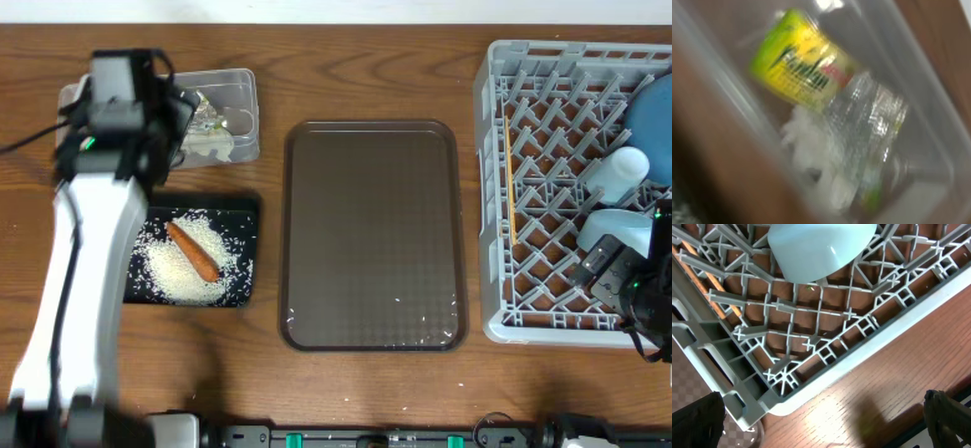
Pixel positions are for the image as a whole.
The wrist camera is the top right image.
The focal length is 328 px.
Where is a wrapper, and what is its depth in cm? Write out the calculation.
Position in the image: (803, 70)
Edges: (766, 34), (836, 92)
Apparent size = sqrt((836 - 766)^2 + (92 - 34)^2) = 91 px
Real size ≈ 6.7 cm
Depth = focal length * real size / apparent size = 328 * 6.7 / 91 = 24.1 cm
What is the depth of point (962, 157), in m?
0.330
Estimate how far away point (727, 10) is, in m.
0.276
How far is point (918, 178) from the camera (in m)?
0.348
